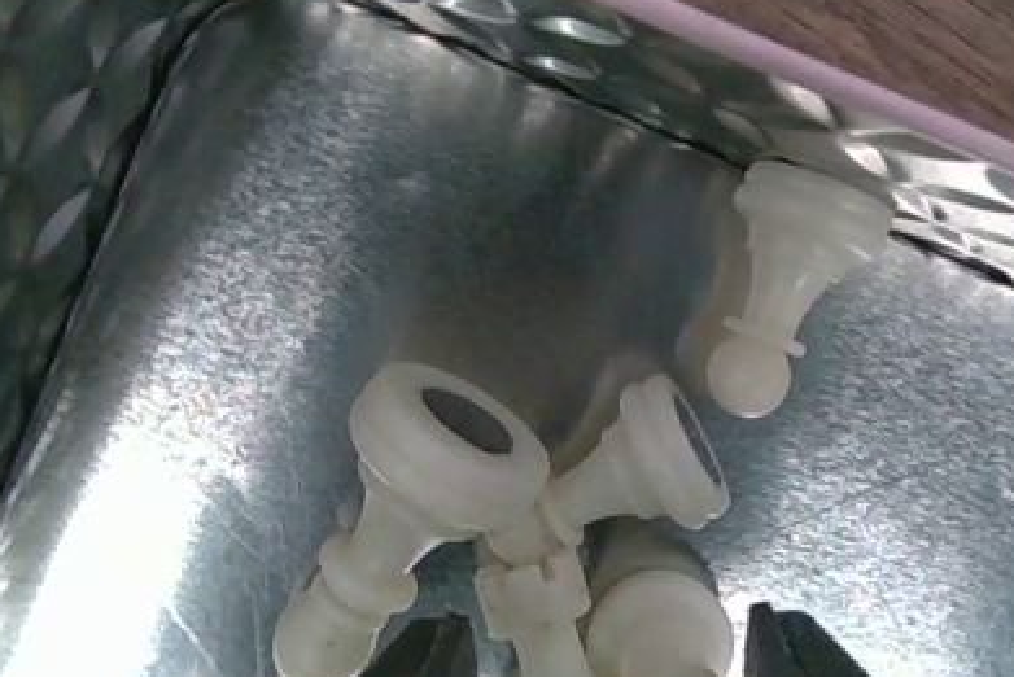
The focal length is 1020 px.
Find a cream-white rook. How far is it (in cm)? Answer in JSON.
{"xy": [652, 465], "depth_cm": 9.9}
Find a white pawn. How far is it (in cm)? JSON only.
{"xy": [813, 224], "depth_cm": 9.7}
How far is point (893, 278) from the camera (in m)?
0.114
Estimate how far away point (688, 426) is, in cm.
10.2
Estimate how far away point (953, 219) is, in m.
0.094
